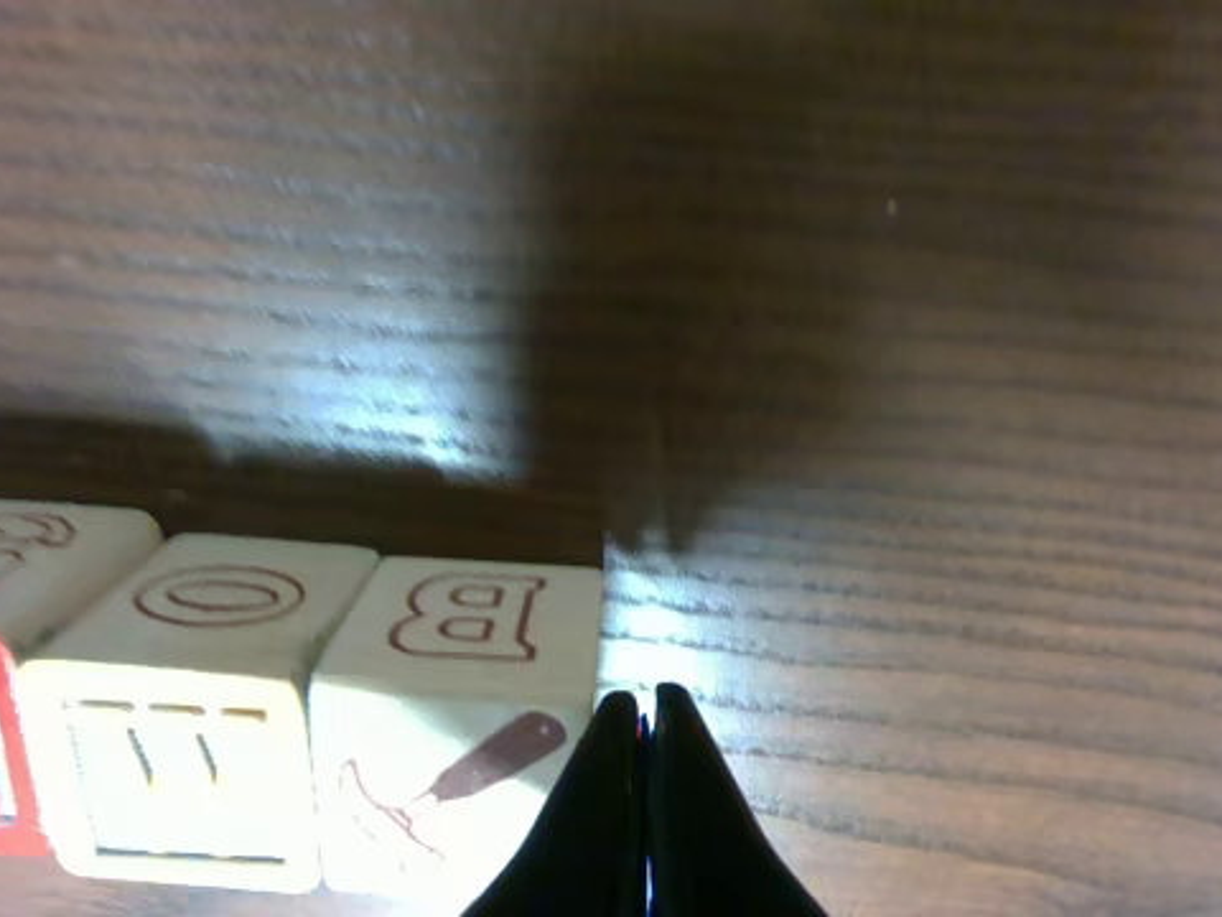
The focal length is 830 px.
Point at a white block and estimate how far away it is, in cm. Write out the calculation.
Location: (164, 686)
Endpoints: (27, 696), (304, 718)
Size in pixels = √((304 − 27)² + (718 − 696)²) = 278 px
True size ≈ 2.9 cm
Distance from the camera = focal length × true size ÷ size in pixels = 830 × 2.9 ÷ 278 = 8.7 cm
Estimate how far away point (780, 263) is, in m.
0.100
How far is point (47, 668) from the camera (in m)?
0.085
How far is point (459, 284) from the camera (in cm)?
10.1
